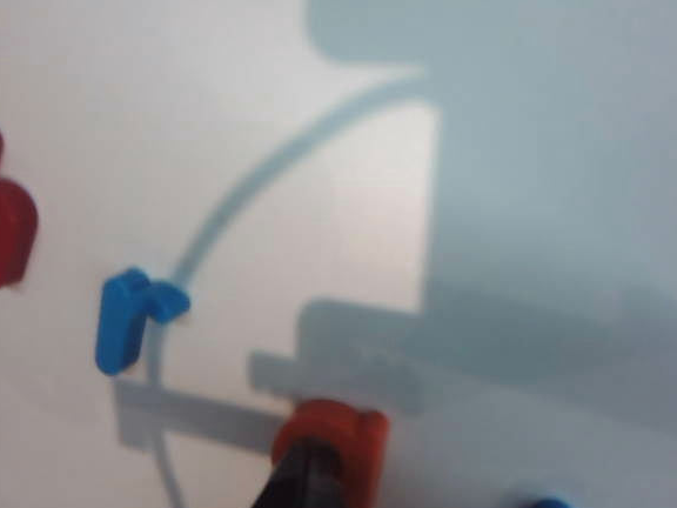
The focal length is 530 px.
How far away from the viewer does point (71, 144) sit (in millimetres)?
110

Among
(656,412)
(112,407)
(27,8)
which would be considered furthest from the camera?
(112,407)

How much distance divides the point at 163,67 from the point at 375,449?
0.08m

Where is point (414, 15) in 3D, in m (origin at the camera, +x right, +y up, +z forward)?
(0.012, 0.036, 0.081)

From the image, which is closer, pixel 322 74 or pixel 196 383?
pixel 322 74

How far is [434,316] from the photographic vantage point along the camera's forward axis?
0.09 metres

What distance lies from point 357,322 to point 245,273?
2.4cm

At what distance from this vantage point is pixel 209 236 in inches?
4.12

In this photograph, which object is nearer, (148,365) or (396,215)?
(396,215)

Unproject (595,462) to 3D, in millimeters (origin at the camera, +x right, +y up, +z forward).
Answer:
(44, -36, 91)

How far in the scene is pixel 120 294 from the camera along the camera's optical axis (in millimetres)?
107

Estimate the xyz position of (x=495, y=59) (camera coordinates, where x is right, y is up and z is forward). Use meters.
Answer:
(0.023, 0.029, 0.079)

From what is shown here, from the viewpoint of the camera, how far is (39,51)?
0.11m

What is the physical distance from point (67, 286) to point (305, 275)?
0.06 metres

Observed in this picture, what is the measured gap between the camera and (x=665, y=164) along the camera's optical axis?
7.5 cm

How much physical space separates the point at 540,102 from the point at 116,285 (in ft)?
0.27

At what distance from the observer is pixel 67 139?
4.32 inches

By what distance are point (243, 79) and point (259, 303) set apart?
1.64 inches

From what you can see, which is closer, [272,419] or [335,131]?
[335,131]

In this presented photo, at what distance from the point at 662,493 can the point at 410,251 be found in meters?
0.06

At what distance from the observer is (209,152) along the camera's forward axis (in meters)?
0.10

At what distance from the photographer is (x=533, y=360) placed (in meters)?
0.09

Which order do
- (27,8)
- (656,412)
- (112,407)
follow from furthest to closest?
(112,407)
(27,8)
(656,412)
